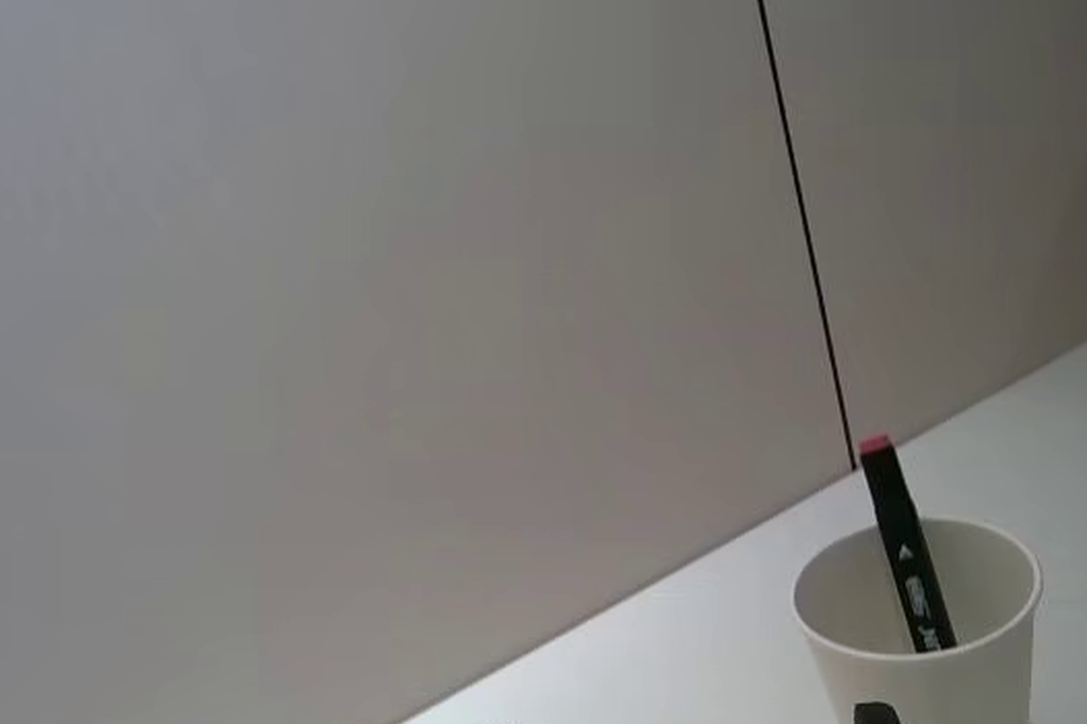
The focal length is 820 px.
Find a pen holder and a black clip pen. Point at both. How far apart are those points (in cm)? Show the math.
Pen holder: pixel (958, 696), depth ≈ 25.7 cm
Black clip pen: pixel (894, 510), depth ≈ 30.6 cm
Offset in the image plane ≈ 5.7 cm
Depth offset = 30.6 − 25.7 = 4.9 cm
Distance = √(offset in the image plane² + depth offset²) = √(5.7² + 4.9²) = 7.5 cm
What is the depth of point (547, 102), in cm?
43.2
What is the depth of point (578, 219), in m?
0.456
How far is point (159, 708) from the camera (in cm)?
40.8
